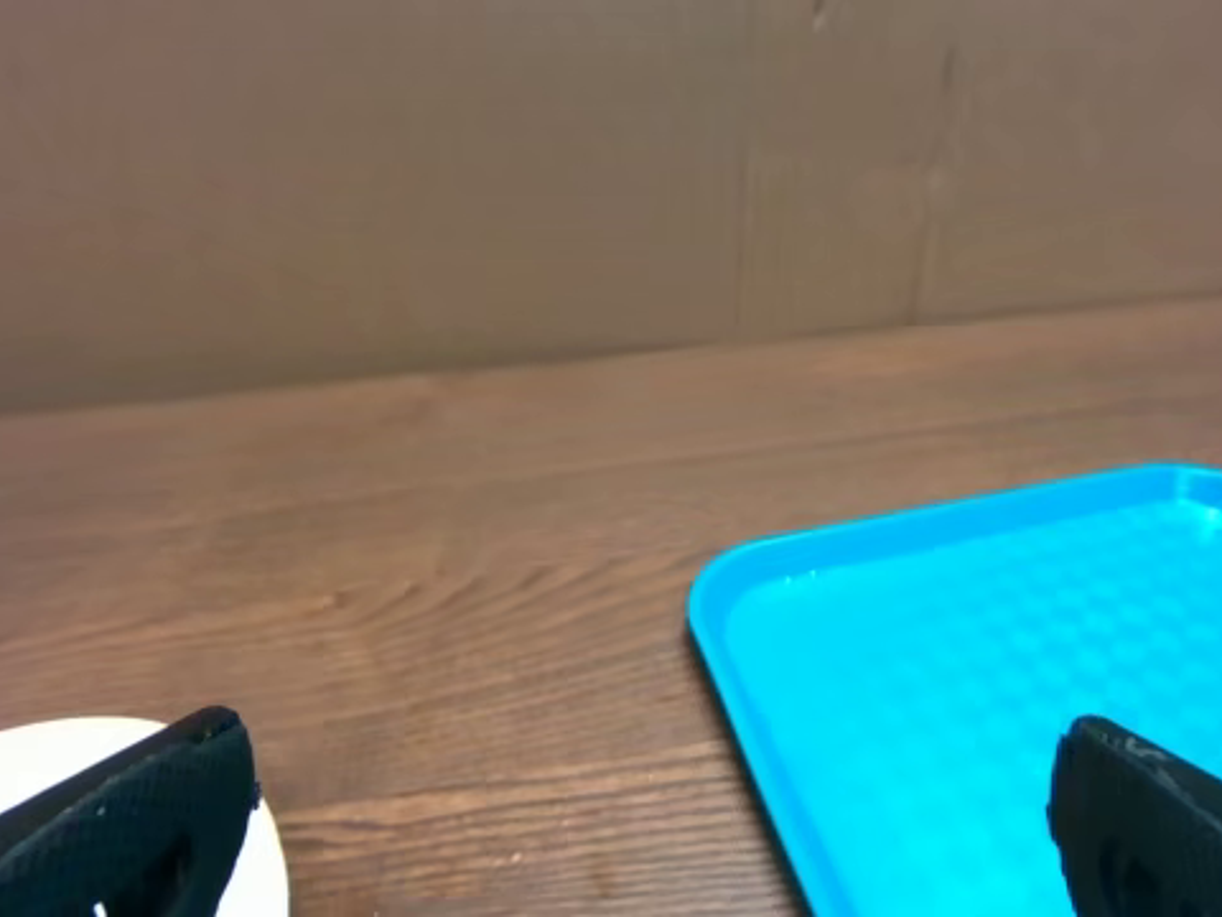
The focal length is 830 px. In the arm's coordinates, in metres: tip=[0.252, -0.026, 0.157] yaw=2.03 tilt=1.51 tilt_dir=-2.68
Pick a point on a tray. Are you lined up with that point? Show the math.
Tray: pixel (1149, 597)
Going straight down, the gripper lands: below the image
Offset right in the image ≈ 0.212 m
Offset up in the image ≈ 0.217 m
Image right, in the arm's axes = (cos(yaw), sin(yaw)) = (cos(2.03), sin(2.03)) = (-0.443, 0.896)
Image up, in the arm's axes = (-sin(yaw), cos(yaw)) = (-0.896, -0.443)
Move = offset right · image right + offset up · image up = 0.212 · (-0.443, 0.896) + 0.217 · (-0.896, -0.443) = (-0.288, 0.094) m
New position = tip + move = (0.252, -0.026) + (-0.288, 0.094) = (-0.036, 0.068) m
Length of the move = √((-0.288)² + 0.094²) = 0.303 m
Lined up (within 0.02 m)? 0.303 ≥ 0.02, so no
